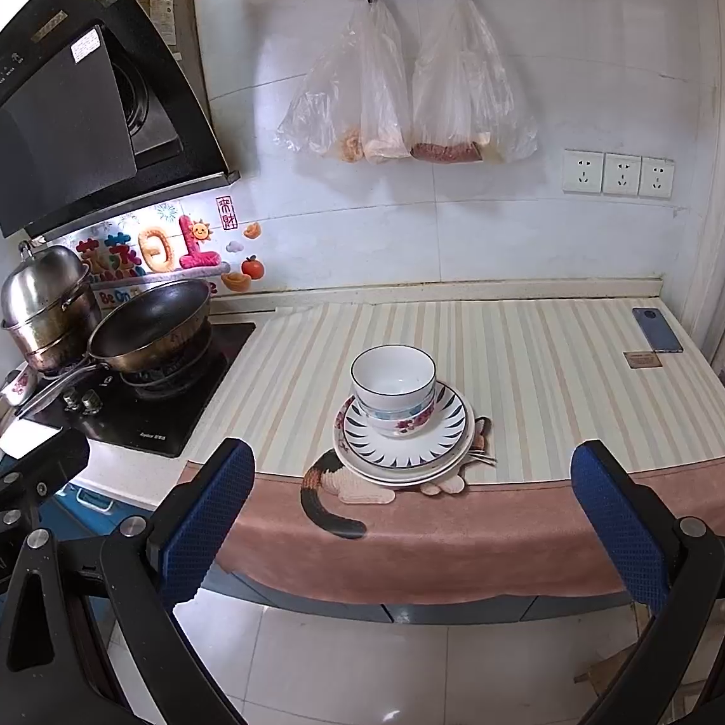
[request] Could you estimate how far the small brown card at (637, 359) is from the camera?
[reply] It's roughly 68.5 cm from the lens.
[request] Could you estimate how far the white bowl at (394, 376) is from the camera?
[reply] It's roughly 54.9 cm from the lens.
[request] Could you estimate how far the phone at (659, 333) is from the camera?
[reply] It's roughly 73.7 cm from the lens.
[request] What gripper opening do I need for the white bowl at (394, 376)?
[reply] Looks like 11.3 cm.
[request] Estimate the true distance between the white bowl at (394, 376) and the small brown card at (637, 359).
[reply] Around 49.2 cm.
